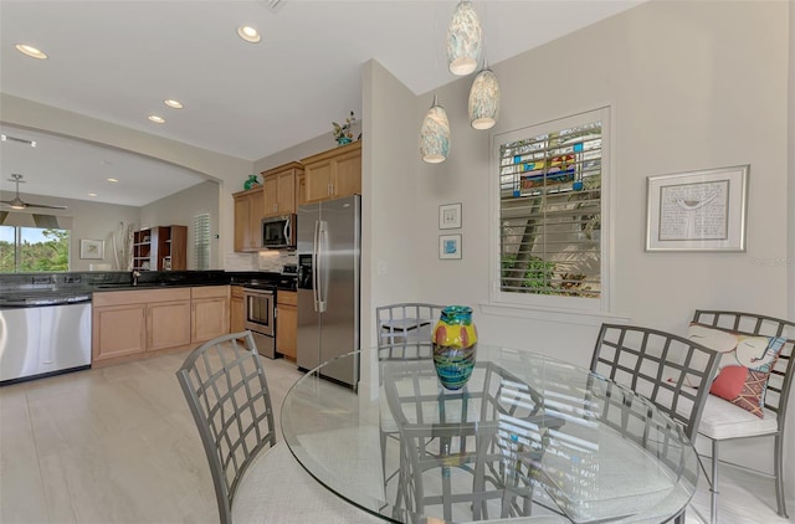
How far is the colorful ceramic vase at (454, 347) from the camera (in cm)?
121.8
